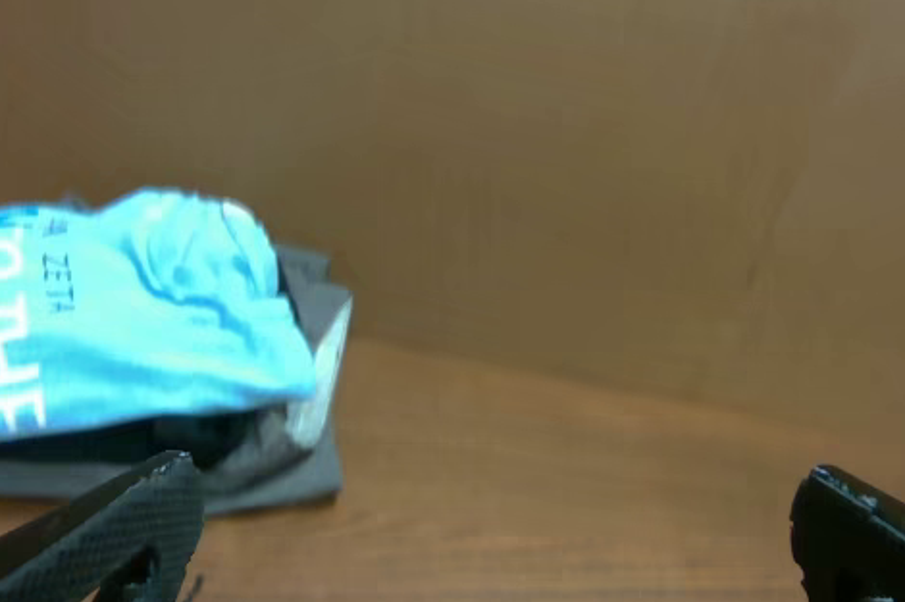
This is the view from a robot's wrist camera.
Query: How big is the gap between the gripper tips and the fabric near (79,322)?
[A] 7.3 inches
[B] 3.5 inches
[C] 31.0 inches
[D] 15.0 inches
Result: D
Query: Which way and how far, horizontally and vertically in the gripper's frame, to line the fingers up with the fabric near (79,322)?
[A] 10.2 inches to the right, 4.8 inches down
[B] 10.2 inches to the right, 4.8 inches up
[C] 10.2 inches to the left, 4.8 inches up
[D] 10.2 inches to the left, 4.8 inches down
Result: D
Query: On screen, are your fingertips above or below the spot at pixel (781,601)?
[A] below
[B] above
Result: B
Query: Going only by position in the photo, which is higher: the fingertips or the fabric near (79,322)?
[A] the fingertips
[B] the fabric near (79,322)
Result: B
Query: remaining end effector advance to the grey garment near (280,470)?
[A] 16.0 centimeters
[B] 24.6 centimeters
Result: B
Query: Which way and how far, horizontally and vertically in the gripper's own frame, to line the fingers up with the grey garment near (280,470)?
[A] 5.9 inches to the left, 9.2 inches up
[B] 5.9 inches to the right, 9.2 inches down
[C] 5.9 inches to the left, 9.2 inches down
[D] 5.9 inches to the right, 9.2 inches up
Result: C
